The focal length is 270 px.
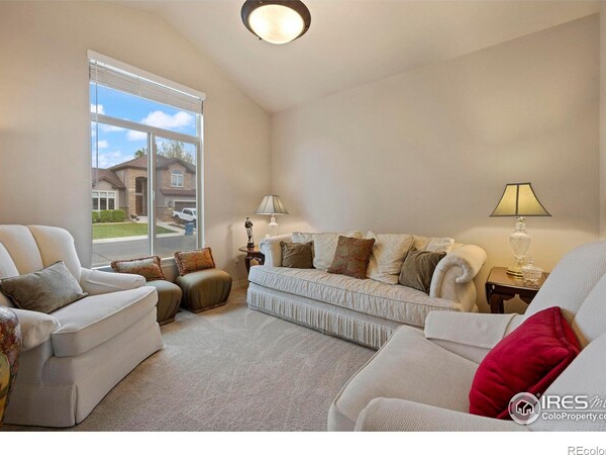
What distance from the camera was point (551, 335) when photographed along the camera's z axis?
0.81 meters

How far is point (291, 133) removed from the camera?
4.04 metres

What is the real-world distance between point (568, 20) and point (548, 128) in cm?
84

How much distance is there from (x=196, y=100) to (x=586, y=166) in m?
4.02

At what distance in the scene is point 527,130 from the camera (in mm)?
2313

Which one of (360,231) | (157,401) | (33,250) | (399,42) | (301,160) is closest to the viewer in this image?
(157,401)

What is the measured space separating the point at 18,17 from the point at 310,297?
3.43 m

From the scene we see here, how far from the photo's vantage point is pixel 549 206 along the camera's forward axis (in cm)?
224

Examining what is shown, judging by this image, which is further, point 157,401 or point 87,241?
point 87,241

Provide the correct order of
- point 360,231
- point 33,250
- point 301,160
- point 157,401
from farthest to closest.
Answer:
point 301,160
point 360,231
point 33,250
point 157,401

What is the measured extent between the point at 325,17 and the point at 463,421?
3128 mm

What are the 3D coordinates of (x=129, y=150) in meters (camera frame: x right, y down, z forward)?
(-1.90, -0.85, 3.00)

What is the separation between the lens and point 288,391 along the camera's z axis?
1677mm

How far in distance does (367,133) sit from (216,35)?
2.09m

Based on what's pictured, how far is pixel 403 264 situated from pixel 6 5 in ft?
12.9

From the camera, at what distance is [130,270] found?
2.79 meters

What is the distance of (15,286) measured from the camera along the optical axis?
5.54 ft

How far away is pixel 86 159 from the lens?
265 centimetres

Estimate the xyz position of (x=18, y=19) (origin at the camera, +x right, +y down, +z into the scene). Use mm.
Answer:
(-2346, -1718, 2280)

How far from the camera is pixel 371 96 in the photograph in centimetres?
324

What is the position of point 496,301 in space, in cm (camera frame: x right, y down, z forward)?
(144, 55, 197)

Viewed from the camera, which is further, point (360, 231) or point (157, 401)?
point (360, 231)

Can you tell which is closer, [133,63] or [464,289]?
[464,289]
